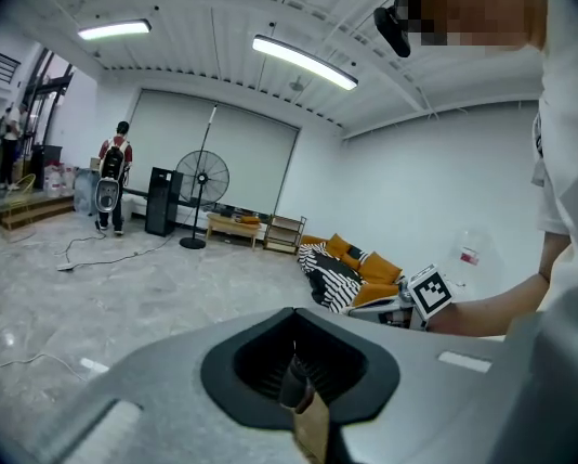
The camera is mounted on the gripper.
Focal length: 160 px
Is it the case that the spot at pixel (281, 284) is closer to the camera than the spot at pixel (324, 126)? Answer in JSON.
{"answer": true}
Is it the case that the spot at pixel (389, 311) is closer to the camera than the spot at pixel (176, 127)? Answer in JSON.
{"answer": true}
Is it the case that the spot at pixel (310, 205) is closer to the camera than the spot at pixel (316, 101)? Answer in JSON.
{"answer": false}
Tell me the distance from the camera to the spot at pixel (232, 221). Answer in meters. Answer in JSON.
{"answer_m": 2.81}
